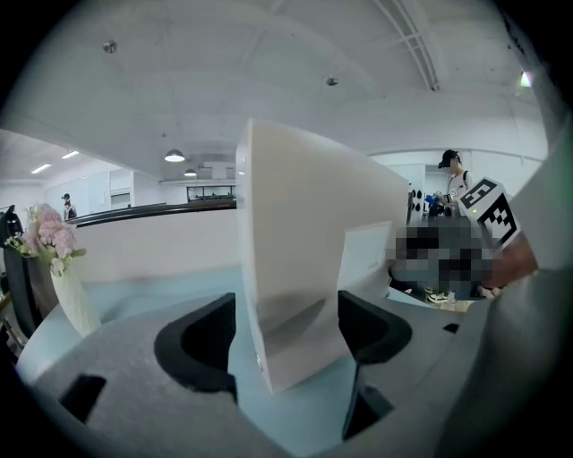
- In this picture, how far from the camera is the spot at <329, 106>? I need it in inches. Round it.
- Approx. 110 in.
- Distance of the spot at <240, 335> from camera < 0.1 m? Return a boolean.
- False
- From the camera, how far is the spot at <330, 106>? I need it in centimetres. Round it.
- Approx. 282 cm.
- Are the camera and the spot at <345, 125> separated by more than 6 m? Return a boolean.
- False
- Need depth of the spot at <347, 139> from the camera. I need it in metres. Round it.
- Approx. 3.00 m.
